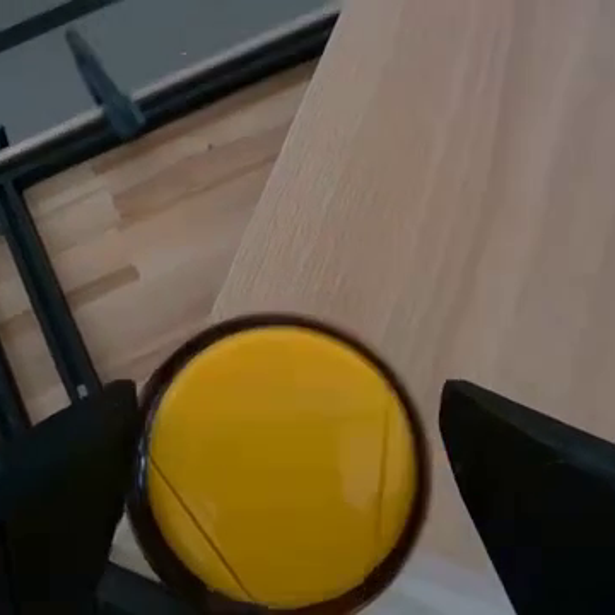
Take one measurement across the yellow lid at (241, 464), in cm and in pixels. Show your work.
True size: about 5.0 cm
Opposite edges: (134, 464), (426, 464)
Size in the image = 426 - 134 = 292 px
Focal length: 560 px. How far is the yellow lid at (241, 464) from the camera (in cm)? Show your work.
Depth = focal length * true size / size in the image = 560 * 5.0 / 292 = 9.6 cm
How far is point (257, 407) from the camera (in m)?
0.094
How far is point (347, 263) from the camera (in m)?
0.240
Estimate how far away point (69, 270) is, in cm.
40.4
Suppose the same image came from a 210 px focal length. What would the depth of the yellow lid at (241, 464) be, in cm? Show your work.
Depth = focal length * true size / size in the image = 210 * 5.0 / 292 = 3.6 cm
